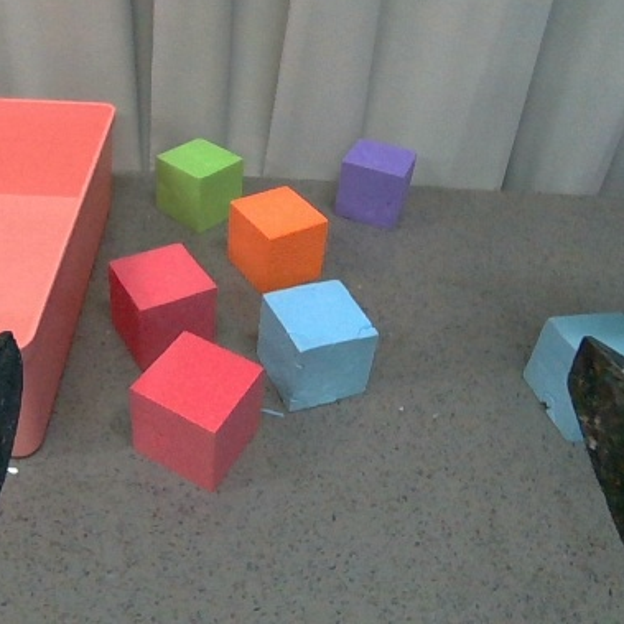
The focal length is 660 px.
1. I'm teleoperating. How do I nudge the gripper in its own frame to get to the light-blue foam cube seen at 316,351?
46 mm to the right, 208 mm down, 252 mm forward
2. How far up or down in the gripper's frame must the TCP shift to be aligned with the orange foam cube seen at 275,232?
194 mm down
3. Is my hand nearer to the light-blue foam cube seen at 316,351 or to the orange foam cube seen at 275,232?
light-blue foam cube
